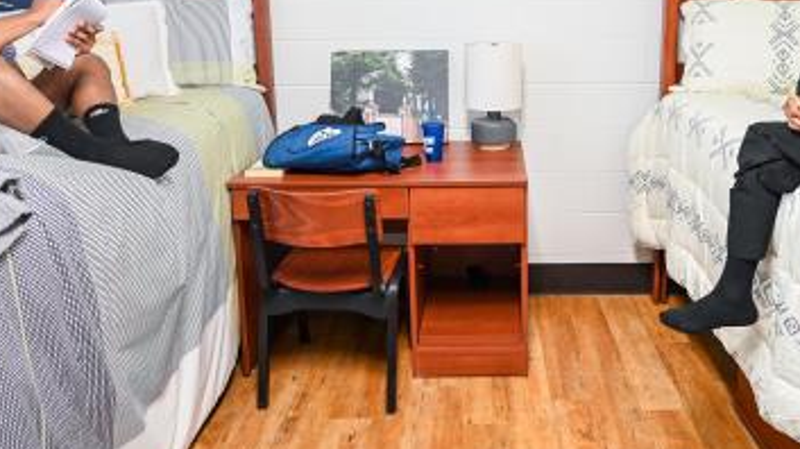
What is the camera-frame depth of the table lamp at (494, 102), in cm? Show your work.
Opposite edges: (494, 41), (494, 150)
Real span parallel to the image plane ≈ 38.5 cm
Span in the image = 150 - 41 = 109 px
Focal length ≈ 740 px
Depth = focal length * real span / span in the image = 740 * 38.5 / 109 = 261.4 cm
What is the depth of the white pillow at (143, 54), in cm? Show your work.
Opposite edges: (131, 0), (148, 97)
Real span parallel to the image plane ≈ 32.9 cm
Span in the image = sqrt((148 - 131)^2 + (97 - 0)^2) = 98 px
Depth = focal length * real span / span in the image = 740 * 32.9 / 98 = 248.4 cm
